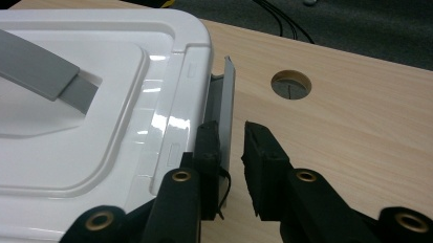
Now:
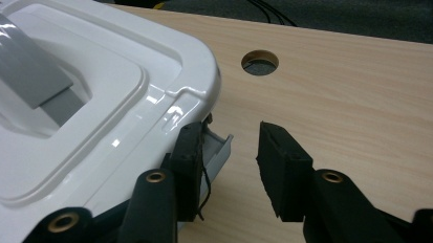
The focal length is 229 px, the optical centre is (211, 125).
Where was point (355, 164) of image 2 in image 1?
hidden
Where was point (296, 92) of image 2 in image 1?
[331, 122]
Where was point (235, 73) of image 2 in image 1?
[264, 94]
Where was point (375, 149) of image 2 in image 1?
[422, 197]
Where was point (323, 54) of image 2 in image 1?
[360, 82]
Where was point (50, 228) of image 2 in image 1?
on the gripper
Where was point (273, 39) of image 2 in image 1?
[305, 59]
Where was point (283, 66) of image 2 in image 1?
[317, 91]
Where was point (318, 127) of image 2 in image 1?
[356, 165]
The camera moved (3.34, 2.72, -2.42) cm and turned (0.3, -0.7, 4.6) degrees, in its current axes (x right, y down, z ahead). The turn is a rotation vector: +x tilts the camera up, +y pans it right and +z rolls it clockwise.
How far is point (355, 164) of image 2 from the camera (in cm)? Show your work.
Match in image 1: hidden, so can't triangulate
Depth ~ 22.2 cm
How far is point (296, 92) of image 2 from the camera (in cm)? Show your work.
Match in image 1: (331, 122)
Lens distortion: small
Corrected for the turn = (331, 122) rotated by (-0.3, 0.7, -4.6) degrees = (334, 113)
Parallax in x = 334 - 296 = 38 px
Pixels from centre = 334 - 211 = 123 px
Depth = (focal length * move right - pixels from centre * move ahead) / parallax = (229 * 3.34 - 123 * (-2.42)) / 38 = (764.86 - (-297.66)) / 38 = 1062.52 / 38 = 28.0 cm
